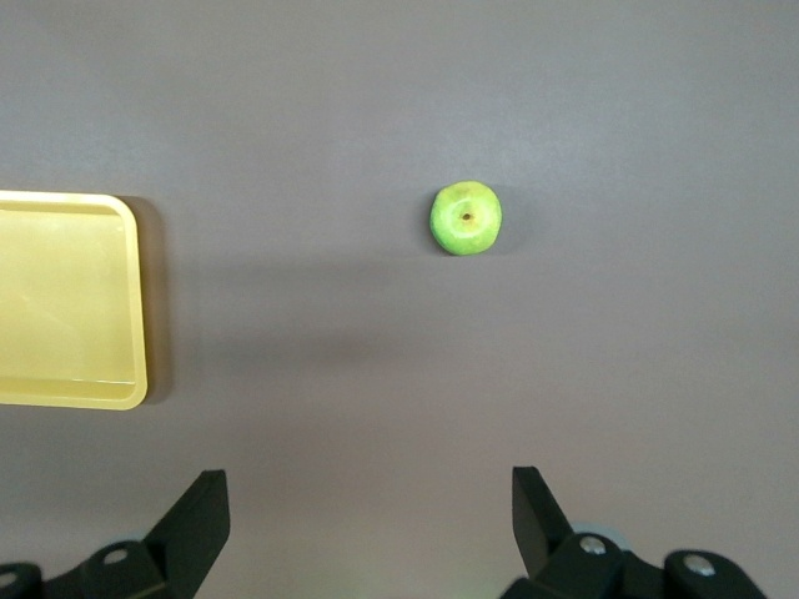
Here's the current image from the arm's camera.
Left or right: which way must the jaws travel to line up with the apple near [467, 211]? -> Right.
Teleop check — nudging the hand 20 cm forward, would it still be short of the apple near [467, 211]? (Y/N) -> Y.
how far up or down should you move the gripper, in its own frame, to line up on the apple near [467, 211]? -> Up by 11.3 cm.
